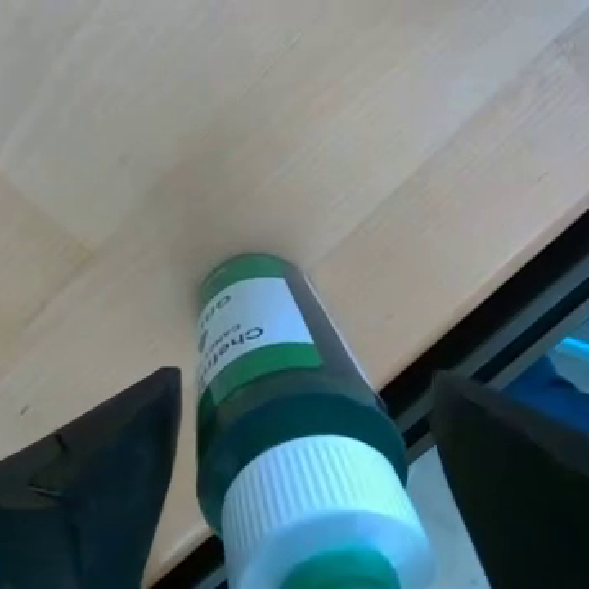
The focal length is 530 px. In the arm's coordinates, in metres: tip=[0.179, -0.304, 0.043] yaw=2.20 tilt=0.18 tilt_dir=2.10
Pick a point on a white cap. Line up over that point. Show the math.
White cap: pixel (316, 499)
Going straight down, the gripper lands at: (304, 392)
Error right in the image ≈ -0.010 m, ignoring height (the point only appears right of the landing spot because of the viewpoint)
Error up in the image ≈ 0.011 m, ignoring height (the point only appears below the landing spot because of the viewpoint)
Image right, in the arm's axes = (cos(yaw), sin(yaw)) = (cos(2.20), sin(2.20)) = (-0.589, 0.808)
Image up, in the arm's axes = (-sin(yaw), cos(yaw)) = (-0.808, -0.589)
Move = error right · image right + error up · image up = -0.010 · (-0.589, 0.808) + 0.011 · (-0.808, -0.589) = (-0.003, -0.015) m
Target = tip + move = (0.179, -0.304) + (-0.003, -0.015) = (0.176, -0.319) m
Length of the move = √((-0.003)² + (-0.015)²) = 0.015 m
Already lined up (within 0.02 m)? 0.015 < 0.02, so yes
